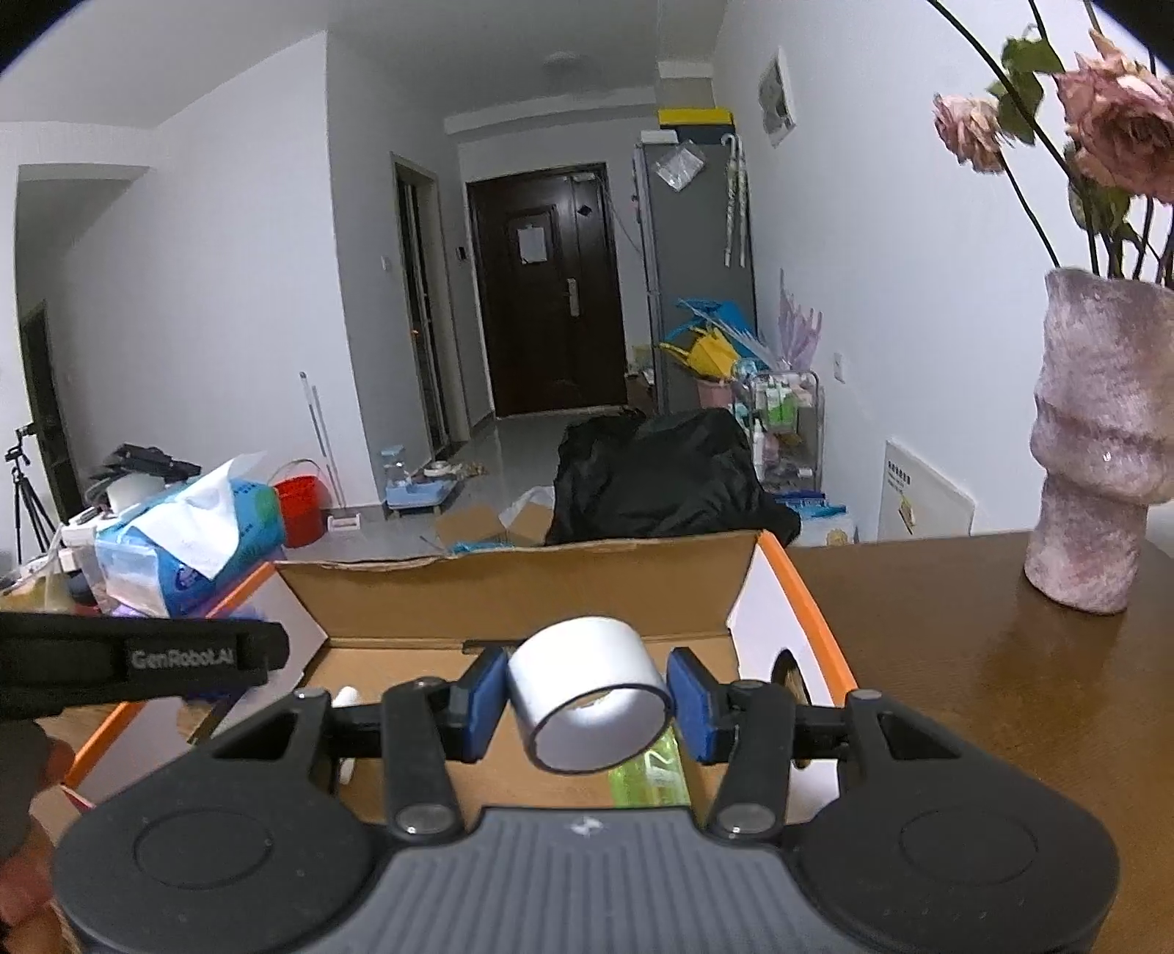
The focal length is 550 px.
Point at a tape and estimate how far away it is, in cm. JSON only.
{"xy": [577, 730], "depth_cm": 13.4}
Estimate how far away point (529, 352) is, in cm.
441.8
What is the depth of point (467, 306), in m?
4.055
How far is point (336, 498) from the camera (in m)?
2.648
